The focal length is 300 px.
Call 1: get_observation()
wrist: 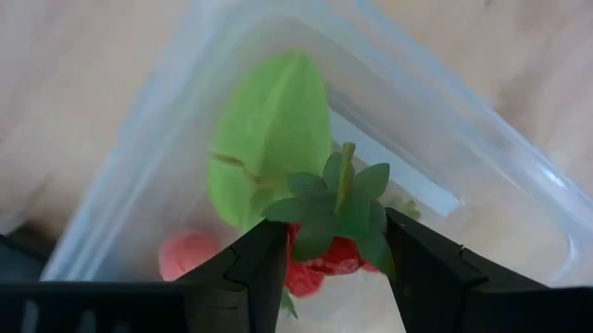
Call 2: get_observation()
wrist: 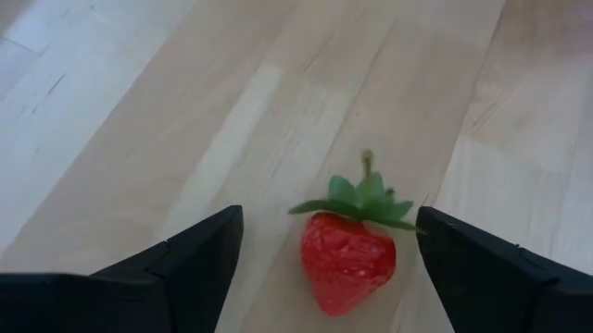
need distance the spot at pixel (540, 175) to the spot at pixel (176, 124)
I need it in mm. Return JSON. {"result_mm": 155}
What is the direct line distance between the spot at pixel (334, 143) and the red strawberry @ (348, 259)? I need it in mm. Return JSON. {"result_mm": 53}
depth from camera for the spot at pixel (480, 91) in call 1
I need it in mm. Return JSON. {"result_mm": 143}
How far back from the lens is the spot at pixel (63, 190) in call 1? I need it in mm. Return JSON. {"result_mm": 158}
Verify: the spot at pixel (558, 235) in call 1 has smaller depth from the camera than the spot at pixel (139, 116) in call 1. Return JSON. {"result": false}
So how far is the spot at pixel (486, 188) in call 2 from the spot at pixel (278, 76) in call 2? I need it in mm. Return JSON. {"result_mm": 101}
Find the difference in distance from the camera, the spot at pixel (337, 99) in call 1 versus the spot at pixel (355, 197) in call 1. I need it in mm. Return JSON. {"result_mm": 49}
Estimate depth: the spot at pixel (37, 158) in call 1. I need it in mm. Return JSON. {"result_mm": 151}
